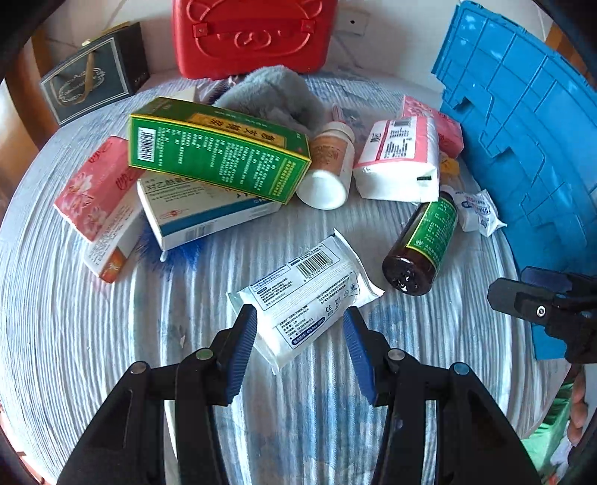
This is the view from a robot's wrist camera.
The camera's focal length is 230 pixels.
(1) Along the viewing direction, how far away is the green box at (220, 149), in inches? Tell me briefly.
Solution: Looks like 6.1 inches.
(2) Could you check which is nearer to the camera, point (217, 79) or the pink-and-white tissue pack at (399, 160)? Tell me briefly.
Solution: The pink-and-white tissue pack at (399, 160), I think.
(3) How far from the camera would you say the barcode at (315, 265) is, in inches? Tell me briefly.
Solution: Its depth is about 7.0 inches.
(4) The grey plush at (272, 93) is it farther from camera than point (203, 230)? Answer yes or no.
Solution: yes
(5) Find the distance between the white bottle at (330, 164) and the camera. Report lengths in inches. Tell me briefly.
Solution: About 7.4 inches.
